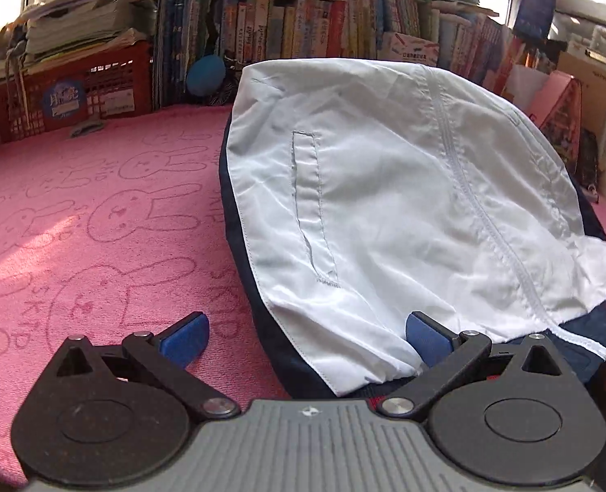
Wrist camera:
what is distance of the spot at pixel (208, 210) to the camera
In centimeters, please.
23.7
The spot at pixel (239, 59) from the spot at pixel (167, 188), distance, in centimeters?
37.4
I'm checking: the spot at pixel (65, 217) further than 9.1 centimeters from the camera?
Yes
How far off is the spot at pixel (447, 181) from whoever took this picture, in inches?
8.5
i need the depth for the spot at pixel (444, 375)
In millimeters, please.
69
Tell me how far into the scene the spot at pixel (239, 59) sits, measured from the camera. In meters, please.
0.488
